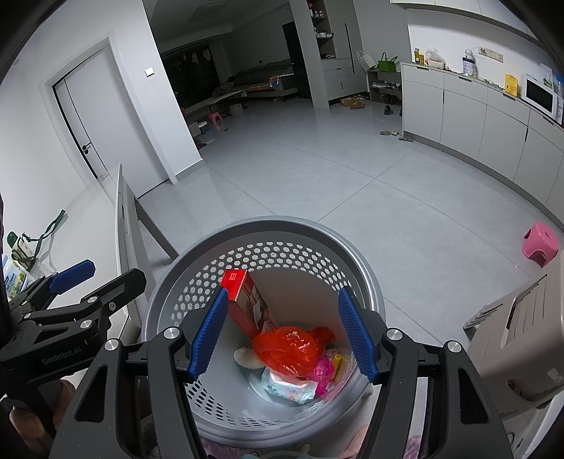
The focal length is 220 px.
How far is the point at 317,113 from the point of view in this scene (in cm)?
272.6

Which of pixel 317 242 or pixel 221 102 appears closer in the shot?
pixel 317 242

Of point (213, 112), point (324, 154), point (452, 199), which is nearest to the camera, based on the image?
point (452, 199)

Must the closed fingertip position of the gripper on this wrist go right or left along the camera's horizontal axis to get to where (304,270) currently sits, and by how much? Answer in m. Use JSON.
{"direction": "right", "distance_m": 0.030}

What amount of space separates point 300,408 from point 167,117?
96.09 inches

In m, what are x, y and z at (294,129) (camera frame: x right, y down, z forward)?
(0.146, -1.371, 2.410)

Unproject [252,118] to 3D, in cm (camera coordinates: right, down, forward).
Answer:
(-51.0, -208.8, 323.6)

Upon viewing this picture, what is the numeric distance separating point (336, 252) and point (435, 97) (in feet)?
6.72

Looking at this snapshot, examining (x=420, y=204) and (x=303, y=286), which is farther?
(x=420, y=204)

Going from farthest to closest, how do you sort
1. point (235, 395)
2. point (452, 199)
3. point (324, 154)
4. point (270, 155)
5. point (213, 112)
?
point (213, 112) → point (270, 155) → point (324, 154) → point (452, 199) → point (235, 395)

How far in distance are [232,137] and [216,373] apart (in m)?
3.04

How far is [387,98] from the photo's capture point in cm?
267.1

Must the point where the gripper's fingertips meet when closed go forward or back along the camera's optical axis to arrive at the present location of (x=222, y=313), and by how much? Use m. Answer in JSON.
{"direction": "back", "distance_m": 0.025}

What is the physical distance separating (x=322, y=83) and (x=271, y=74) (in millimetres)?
2004

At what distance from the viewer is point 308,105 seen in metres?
3.18

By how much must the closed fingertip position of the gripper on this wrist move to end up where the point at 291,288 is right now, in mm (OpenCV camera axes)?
(13, 39, 211)

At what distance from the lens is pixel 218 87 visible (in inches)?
208.55

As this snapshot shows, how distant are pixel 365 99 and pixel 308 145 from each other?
7.063 feet

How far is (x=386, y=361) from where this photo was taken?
6.2 centimetres

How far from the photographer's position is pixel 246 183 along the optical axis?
175.4 centimetres

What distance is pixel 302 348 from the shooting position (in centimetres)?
28.7

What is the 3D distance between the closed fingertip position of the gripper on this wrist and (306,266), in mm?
178

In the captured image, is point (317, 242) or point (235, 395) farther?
point (235, 395)

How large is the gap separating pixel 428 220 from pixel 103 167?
3095 millimetres

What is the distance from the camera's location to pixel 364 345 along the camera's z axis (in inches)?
2.90

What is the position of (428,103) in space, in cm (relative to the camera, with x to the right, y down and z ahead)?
(131.2, -124.0, 131.9)

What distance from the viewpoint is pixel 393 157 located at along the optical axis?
159.1 cm
